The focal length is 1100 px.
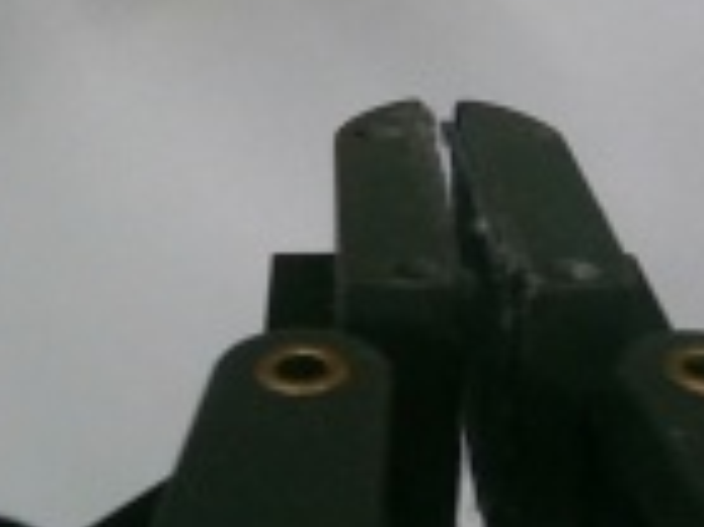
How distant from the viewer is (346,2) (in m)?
0.274

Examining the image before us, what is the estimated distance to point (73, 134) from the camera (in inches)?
11.18

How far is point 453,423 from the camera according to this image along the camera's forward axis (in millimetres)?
81

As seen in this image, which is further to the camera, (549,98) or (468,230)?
(549,98)

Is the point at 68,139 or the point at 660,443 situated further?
the point at 68,139

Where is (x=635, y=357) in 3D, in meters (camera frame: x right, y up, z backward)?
(0.019, -0.006, -0.074)

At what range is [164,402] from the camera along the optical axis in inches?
9.58

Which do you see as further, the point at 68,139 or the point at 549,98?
the point at 68,139

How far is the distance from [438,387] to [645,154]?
164 millimetres

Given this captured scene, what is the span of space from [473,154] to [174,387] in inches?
6.29

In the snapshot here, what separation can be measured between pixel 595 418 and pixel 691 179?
0.160 m

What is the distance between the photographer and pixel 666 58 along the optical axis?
0.239 meters

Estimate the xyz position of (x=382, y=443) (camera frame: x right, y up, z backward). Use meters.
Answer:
(0.002, -0.010, -0.066)

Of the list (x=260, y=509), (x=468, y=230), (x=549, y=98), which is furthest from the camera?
(x=549, y=98)

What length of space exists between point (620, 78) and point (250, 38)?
0.095 meters

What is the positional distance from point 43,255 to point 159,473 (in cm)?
6.7

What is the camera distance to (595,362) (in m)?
0.078

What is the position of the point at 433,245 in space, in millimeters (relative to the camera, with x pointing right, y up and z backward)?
(6, 2, -83)

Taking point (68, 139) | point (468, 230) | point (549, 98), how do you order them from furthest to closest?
point (68, 139) > point (549, 98) > point (468, 230)

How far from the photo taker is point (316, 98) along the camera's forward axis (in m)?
0.264

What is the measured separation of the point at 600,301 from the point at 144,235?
0.651 feet

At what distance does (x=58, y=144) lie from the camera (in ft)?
0.932

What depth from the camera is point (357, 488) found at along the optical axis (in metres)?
0.063
